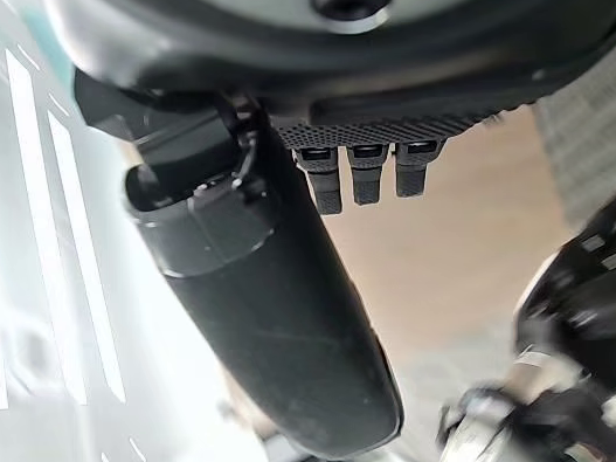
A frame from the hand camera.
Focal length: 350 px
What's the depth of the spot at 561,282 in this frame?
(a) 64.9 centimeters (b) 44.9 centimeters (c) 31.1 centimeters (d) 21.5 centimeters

c

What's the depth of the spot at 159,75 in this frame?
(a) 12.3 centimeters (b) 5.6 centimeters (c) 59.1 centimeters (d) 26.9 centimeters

b

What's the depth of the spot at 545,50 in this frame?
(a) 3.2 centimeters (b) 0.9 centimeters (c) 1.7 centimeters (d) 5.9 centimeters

d

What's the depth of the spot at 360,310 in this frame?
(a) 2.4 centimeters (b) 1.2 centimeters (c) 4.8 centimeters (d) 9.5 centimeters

d

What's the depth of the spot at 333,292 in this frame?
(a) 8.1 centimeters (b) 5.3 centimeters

a

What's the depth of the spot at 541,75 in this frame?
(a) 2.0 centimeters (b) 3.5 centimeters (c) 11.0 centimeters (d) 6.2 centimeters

d

